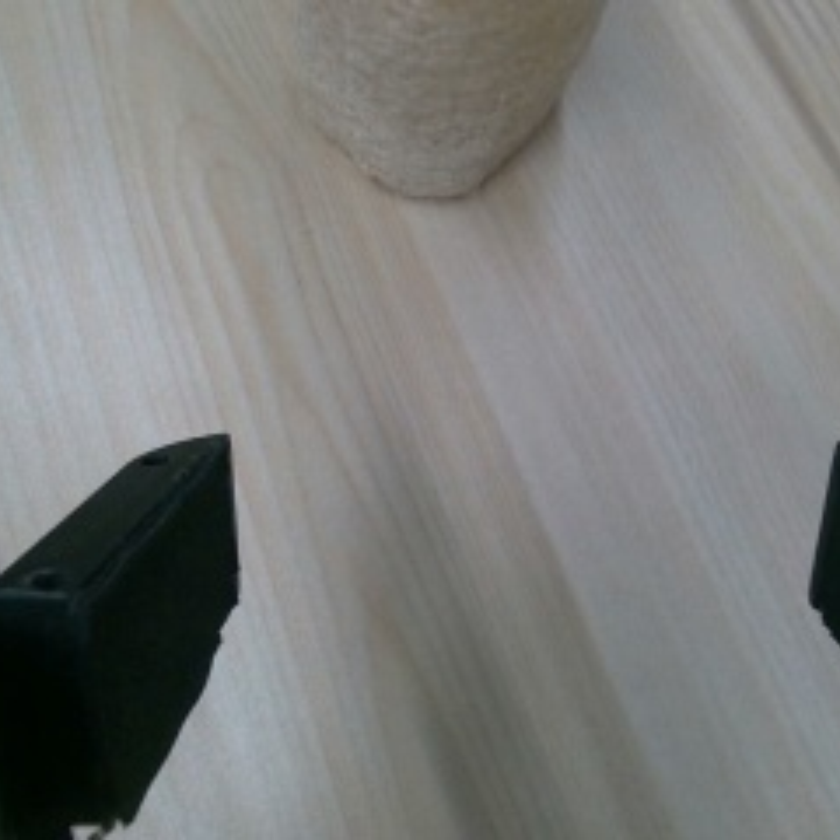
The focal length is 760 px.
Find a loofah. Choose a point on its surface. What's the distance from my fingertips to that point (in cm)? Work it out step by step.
Where the fingertips would meet: at (510, 464), depth ≈ 11.2 cm
Loofah: at (432, 75), depth ≈ 14.0 cm
Ahead = object depth - fingertip depth = 14.0 - 11.2 = 2.8 cm
Right of the fingertips ≈ -1.2 cm
Down from the fingertips ≈ -7.0 cm
Total distance = √(ahead² + right² + down²) = √(2.8² + (-1.2)² + (-7.0)²) = 7.6 cm
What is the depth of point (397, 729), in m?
0.15
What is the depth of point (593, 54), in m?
0.19
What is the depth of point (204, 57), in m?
0.18
